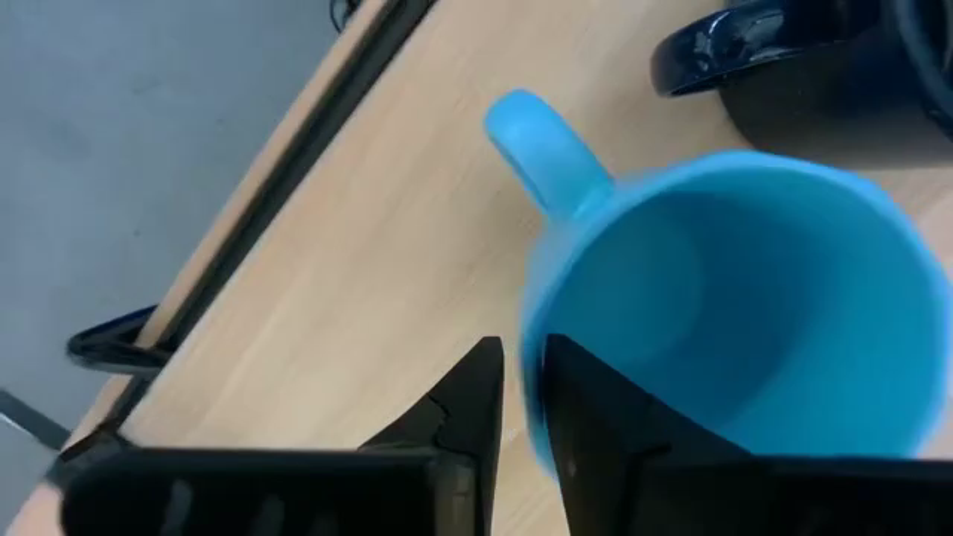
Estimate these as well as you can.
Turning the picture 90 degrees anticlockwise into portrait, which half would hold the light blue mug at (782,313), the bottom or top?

top

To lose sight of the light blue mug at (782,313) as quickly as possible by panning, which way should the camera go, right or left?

left

